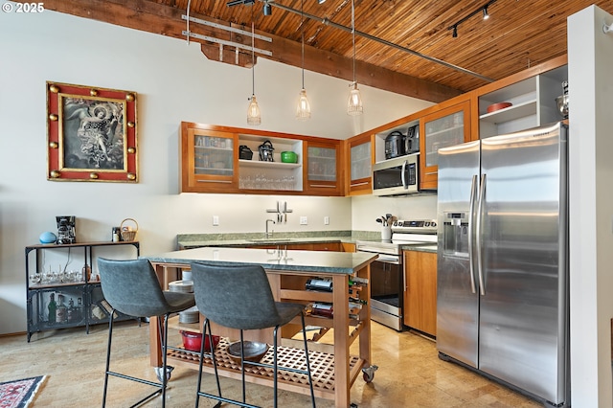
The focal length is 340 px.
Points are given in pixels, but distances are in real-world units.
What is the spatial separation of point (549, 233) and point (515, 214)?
23 cm

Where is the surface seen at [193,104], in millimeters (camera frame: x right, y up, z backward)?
(-1439, 1267, -4316)

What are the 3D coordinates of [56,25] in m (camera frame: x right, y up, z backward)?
(-2.73, 1.94, -3.68)

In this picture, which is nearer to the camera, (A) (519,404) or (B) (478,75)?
(A) (519,404)

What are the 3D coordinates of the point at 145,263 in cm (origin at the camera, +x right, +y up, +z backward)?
(-88, -33, -184)

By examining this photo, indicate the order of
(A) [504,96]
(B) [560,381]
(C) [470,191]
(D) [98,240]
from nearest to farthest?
(B) [560,381] < (C) [470,191] < (A) [504,96] < (D) [98,240]

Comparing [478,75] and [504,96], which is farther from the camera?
[478,75]

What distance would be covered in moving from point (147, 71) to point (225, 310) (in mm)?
3533

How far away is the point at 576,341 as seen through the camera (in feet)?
6.63

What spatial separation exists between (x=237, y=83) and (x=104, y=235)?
2.50m

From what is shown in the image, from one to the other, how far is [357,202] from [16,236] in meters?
4.21

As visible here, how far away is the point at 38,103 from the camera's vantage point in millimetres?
3605

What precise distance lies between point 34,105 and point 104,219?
1.38 meters

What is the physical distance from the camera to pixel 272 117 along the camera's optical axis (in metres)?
4.76

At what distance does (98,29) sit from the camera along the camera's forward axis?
3.85 meters

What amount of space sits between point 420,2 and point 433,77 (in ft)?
7.35

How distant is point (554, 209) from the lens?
207 cm

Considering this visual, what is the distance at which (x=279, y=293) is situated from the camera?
2.15 m

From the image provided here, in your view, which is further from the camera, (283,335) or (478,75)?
(478,75)

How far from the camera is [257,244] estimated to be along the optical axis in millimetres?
4066

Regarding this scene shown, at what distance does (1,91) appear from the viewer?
137 inches

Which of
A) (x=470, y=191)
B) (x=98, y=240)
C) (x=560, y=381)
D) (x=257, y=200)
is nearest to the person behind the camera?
(x=560, y=381)

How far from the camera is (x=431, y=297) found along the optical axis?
125 inches
